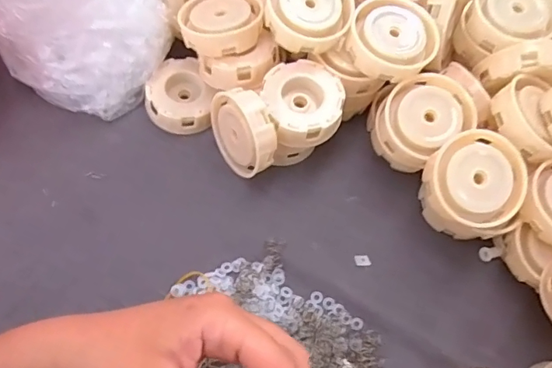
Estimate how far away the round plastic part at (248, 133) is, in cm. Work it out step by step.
Endpoints: (220, 92), (256, 175)
Actual span ≈ 7.1 cm
Span in pixels = √((256 − 220)² + (175 − 92)²) = 90 px
Focal length ≈ 450 px
Distance from the camera = focal length × actual span / span in pixels = 450 × 7.1 / 90 = 35.5 cm
